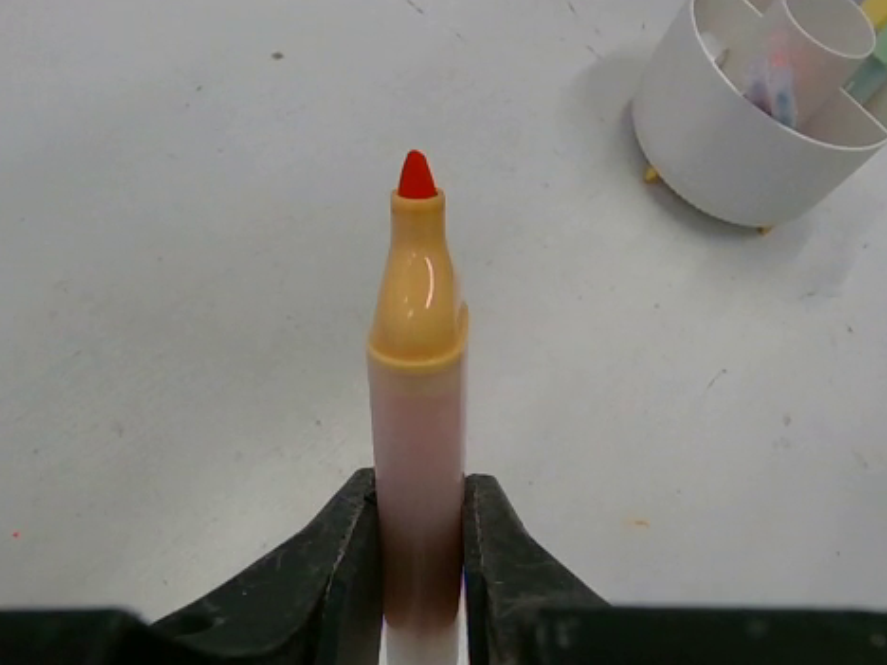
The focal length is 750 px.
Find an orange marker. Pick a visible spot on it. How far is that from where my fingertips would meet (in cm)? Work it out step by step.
Where the fingertips would meet: pixel (427, 490), depth ≈ 14.9 cm
Orange marker: pixel (419, 328), depth ≈ 10.5 cm
Ahead = object depth - fingertip depth = 10.5 - 14.9 = -4.4 cm
Right of the fingertips ≈ 0.1 cm
Down from the fingertips ≈ -2.8 cm
Straight-line distance = √(ahead² + right² + down²) = √((-4.4)² + 0.1² + (-2.8)²) = 5.2 cm
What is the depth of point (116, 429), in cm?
33.0
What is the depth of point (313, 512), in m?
0.341
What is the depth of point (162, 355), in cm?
35.1
